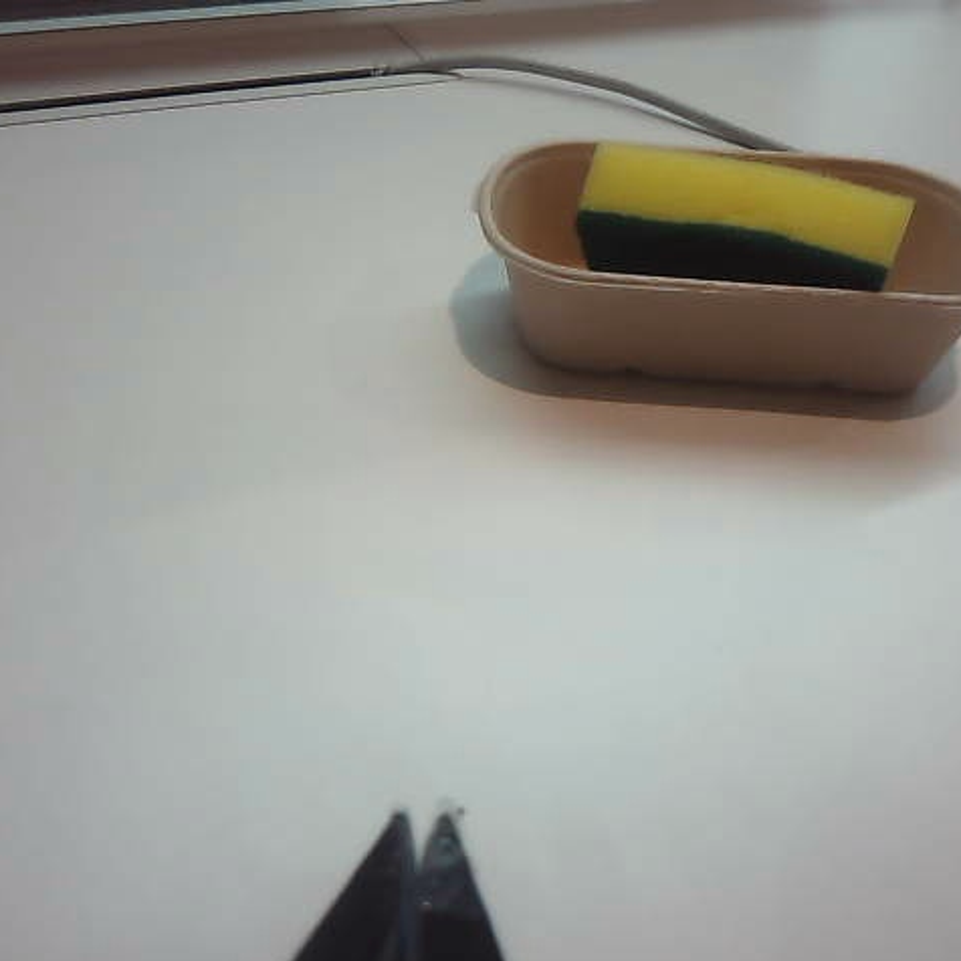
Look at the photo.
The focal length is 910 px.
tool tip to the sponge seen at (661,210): 10.2 in
